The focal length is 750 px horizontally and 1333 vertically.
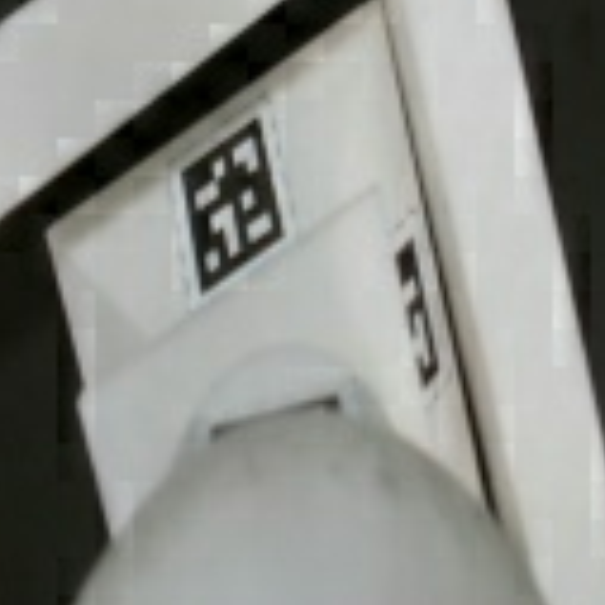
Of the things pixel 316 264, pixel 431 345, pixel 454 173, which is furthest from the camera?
pixel 431 345

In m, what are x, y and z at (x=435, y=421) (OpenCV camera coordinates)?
(0.033, 0.016, 0.186)

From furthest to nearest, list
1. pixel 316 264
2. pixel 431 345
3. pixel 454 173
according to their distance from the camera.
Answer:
pixel 431 345, pixel 454 173, pixel 316 264

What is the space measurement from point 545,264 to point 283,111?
0.06 metres

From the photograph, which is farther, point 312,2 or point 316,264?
point 312,2

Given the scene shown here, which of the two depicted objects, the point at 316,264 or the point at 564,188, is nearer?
the point at 316,264

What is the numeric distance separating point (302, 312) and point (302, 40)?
6.1 cm

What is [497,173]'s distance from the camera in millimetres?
162

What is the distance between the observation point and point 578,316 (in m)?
0.19

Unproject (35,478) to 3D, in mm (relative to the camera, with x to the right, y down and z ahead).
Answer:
(-67, 25, 192)

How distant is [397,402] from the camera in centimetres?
13.2

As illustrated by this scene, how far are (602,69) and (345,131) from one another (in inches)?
2.60

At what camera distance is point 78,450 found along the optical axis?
0.19m

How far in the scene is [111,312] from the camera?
0.18m

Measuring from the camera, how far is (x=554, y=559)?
172 mm

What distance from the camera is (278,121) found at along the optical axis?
0.575ft

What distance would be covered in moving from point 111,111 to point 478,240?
8.0 centimetres

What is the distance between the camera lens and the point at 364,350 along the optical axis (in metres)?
0.13

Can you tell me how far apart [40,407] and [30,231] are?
2.5 cm

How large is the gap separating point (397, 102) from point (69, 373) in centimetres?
9.0

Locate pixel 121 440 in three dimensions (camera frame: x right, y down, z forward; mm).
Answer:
(-31, 13, 129)

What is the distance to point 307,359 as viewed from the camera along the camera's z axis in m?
0.13

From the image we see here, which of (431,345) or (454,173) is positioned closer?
(454,173)
